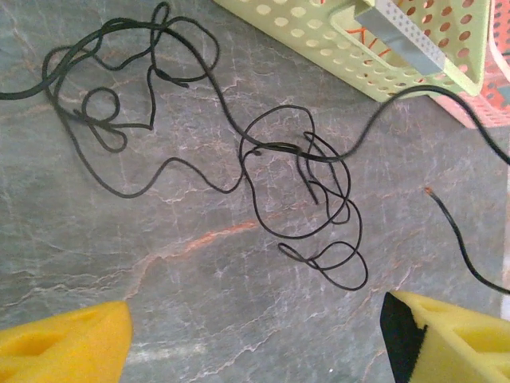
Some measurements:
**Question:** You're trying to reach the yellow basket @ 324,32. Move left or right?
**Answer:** right

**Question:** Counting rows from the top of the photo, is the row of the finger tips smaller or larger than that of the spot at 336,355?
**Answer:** smaller

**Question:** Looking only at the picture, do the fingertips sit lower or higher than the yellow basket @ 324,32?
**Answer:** lower

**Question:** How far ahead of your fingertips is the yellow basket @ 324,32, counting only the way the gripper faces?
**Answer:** 157 mm

